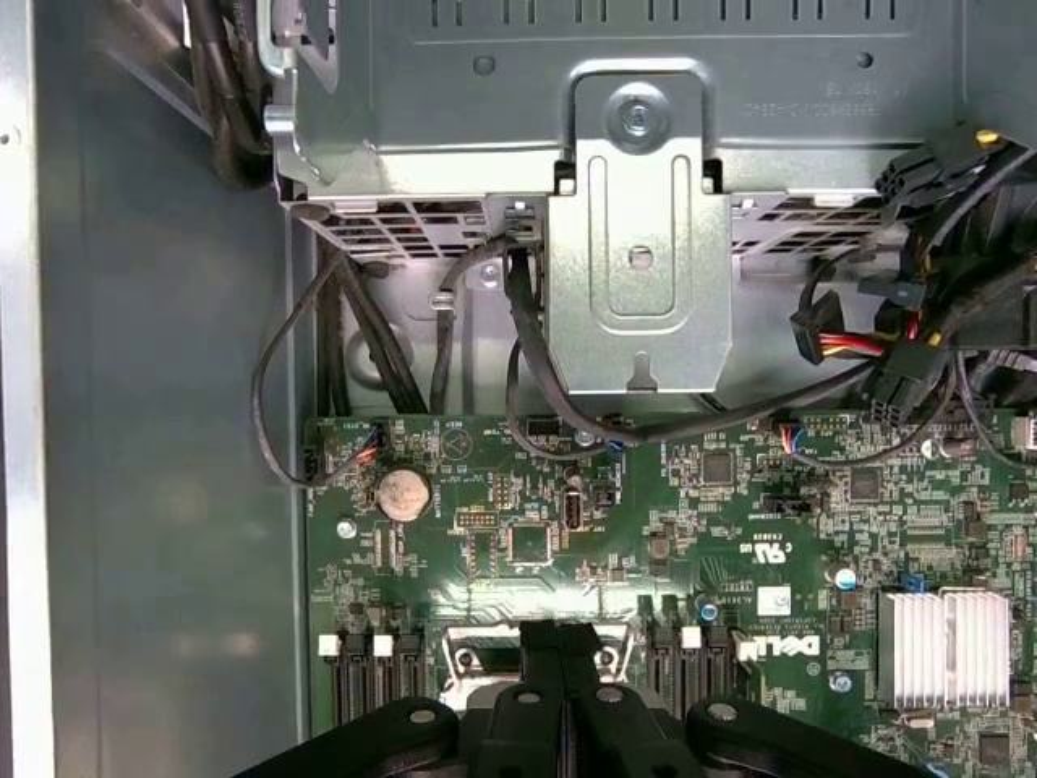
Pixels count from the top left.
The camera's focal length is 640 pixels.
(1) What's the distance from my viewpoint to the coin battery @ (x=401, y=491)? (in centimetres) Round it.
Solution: 25
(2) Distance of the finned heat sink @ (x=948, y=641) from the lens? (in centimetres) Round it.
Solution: 24
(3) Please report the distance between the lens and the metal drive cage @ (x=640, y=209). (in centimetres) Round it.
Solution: 17
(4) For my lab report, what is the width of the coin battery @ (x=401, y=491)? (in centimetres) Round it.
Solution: 2
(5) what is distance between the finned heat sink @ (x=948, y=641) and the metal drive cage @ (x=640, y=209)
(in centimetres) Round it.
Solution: 21
